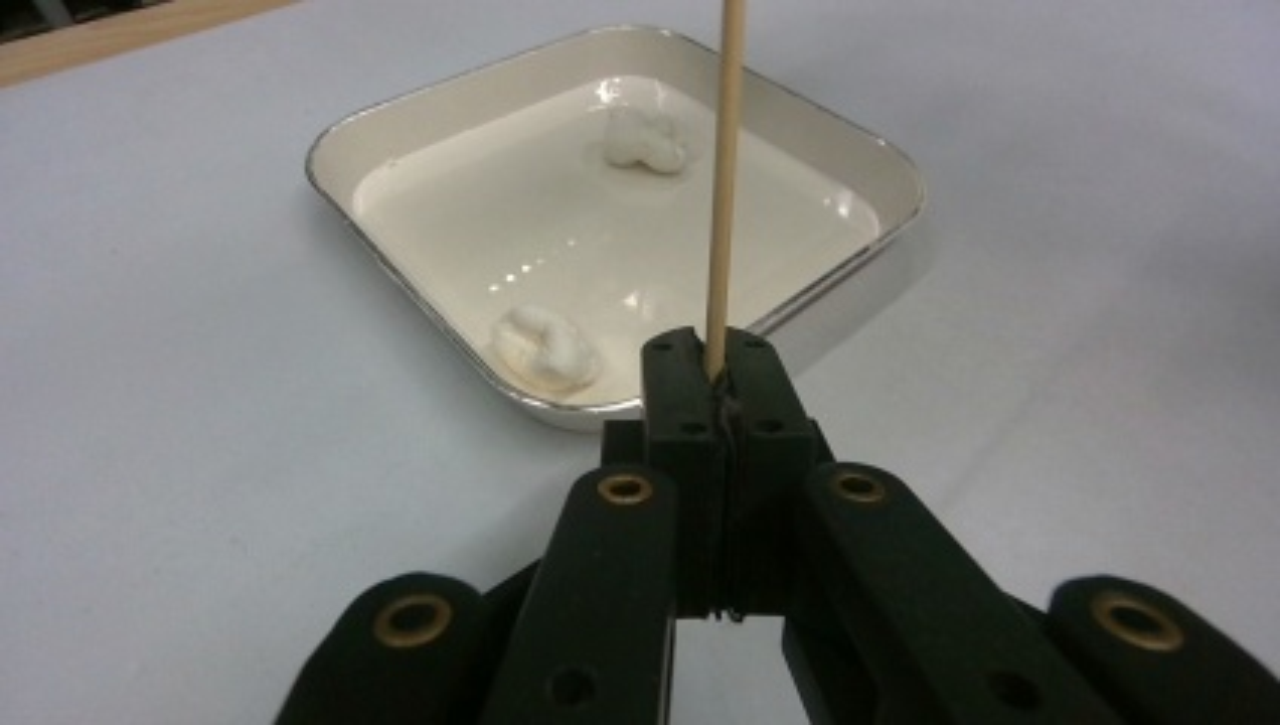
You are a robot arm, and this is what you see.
Side to side, the width of the lumpy white marshmallow-like mass at (x=544, y=351) is about 0.018 m.
The white marshmallow at (x=641, y=140) lies at a distance from the shallow white tray at (x=481, y=197) of about 0.056 m.
Of the shallow white tray at (x=481, y=197) and the thin wooden stick at (x=716, y=360), the one sitting further away is the shallow white tray.
At its longest, the lumpy white marshmallow-like mass at (x=544, y=351) measures roughly 0.025 m.
